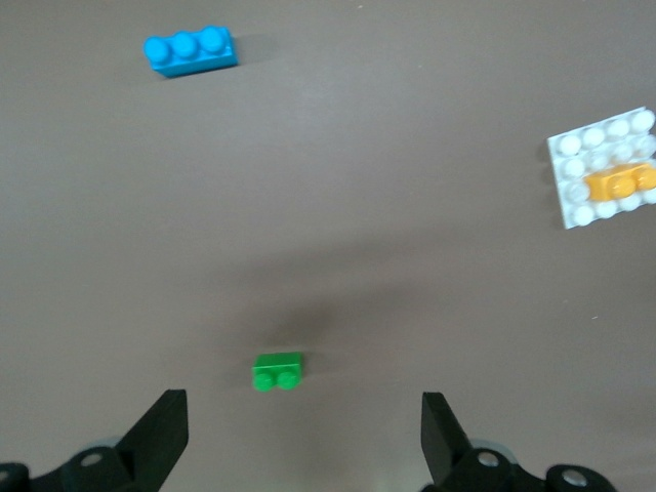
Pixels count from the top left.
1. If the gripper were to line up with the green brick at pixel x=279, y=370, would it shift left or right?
left
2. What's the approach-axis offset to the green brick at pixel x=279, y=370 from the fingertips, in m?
0.361
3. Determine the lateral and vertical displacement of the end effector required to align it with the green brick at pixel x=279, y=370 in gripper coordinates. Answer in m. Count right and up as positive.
[-0.060, -0.132]
